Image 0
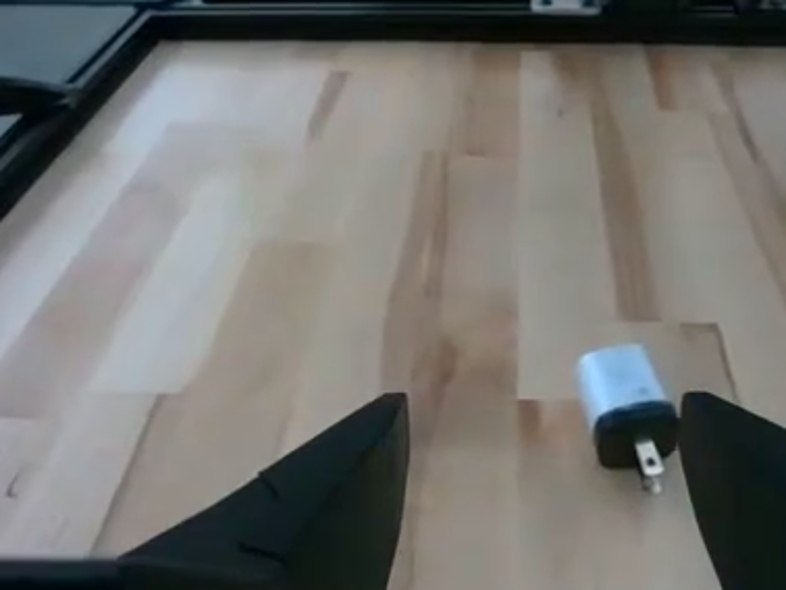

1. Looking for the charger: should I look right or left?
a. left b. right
b
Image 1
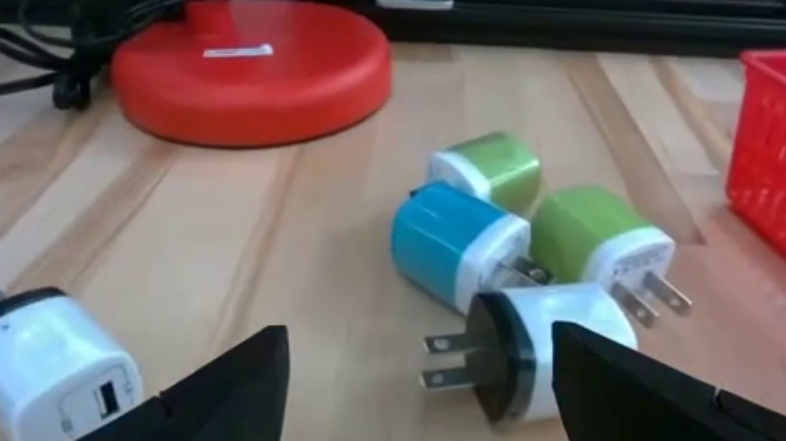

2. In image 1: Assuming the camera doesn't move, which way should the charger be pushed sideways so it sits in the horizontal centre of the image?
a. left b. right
b
